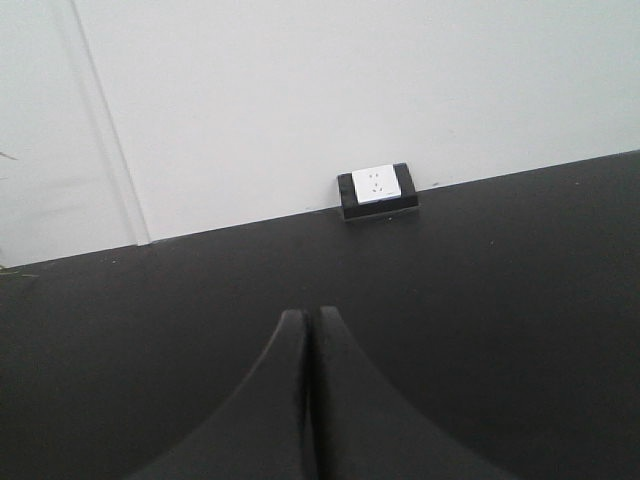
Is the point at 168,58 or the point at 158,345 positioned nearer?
the point at 158,345

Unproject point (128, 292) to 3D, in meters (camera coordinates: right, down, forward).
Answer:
(-0.290, 0.121, 0.792)

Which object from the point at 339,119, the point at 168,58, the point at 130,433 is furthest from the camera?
the point at 339,119

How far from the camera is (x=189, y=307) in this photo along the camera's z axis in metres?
0.708

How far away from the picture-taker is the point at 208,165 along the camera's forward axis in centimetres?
98.5

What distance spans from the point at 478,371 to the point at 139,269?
612 millimetres

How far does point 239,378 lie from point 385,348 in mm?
162

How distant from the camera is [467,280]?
64.8cm

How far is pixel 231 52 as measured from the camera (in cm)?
91.1

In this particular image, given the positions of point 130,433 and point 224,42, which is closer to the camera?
point 130,433

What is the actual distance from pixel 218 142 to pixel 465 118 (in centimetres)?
49.0

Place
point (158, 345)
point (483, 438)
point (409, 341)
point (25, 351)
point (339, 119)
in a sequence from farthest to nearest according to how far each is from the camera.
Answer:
point (339, 119) > point (25, 351) > point (158, 345) > point (409, 341) > point (483, 438)

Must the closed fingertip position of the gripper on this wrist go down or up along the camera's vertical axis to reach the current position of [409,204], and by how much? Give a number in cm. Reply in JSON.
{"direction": "up", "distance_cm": 5.4}

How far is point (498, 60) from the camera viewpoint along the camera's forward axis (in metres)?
0.940

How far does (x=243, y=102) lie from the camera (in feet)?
3.102

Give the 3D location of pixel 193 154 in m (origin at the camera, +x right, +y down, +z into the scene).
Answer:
(-0.229, -0.124, 0.975)

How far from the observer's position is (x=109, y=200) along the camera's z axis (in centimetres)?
99.2

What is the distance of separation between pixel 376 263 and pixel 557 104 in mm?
539

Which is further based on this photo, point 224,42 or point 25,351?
point 224,42

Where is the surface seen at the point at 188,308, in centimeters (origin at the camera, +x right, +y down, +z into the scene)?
(-17.4, 13.1, 70.9)

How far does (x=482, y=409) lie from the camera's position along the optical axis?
1.422 ft

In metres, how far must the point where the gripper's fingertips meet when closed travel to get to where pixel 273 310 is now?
0.552

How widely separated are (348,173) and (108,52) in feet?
1.642

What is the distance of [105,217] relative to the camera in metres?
1.004

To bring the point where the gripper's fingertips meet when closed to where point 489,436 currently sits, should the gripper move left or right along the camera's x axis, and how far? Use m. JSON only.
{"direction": "right", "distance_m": 0.146}

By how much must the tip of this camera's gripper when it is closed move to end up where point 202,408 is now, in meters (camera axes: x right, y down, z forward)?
(-0.108, 0.164, 0.380)

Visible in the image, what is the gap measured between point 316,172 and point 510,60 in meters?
0.425
